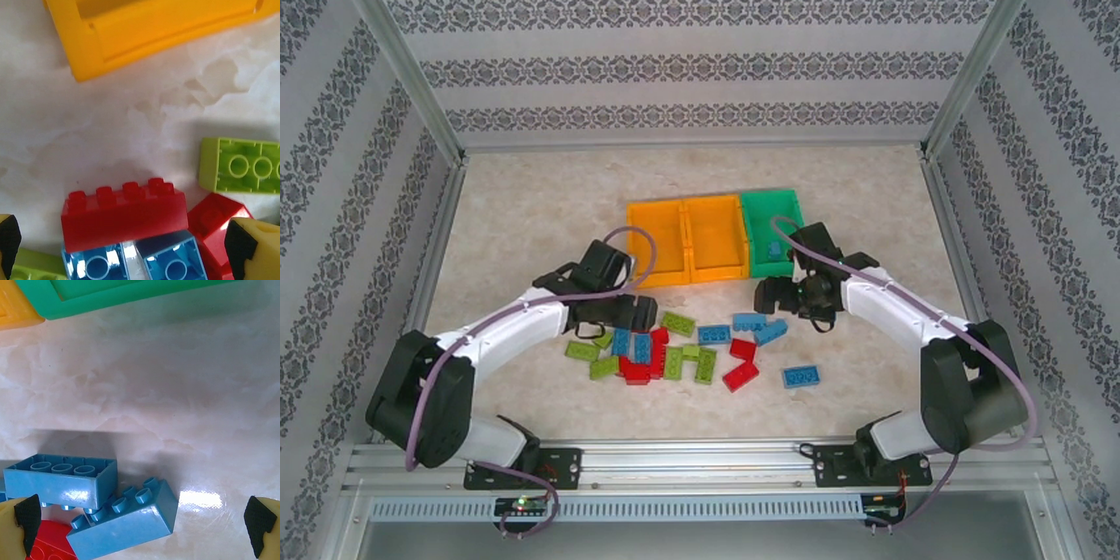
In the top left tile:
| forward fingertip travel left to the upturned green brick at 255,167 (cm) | 5.9 |
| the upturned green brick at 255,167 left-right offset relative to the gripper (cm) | 8.4 to the right |
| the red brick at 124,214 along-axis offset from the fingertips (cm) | 2.4 |
